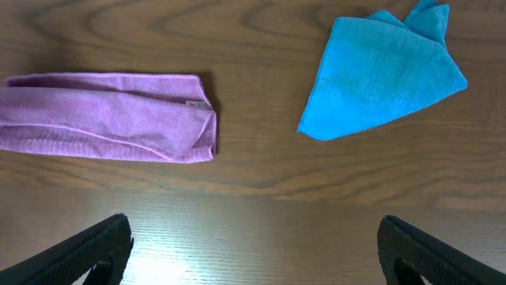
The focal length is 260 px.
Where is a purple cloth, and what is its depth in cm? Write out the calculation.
Location: (106, 115)
Endpoints: (107, 158), (109, 73)
Size in pixels = sqrt((109 - 107)^2 + (158 - 73)^2) = 85 px
Physical size: about 12.3 cm
Depth = focal length * physical size / size in pixels = 260 * 12.3 / 85 = 37.6 cm
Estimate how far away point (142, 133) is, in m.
0.363
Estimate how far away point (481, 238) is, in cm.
35.5
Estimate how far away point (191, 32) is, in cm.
37.8
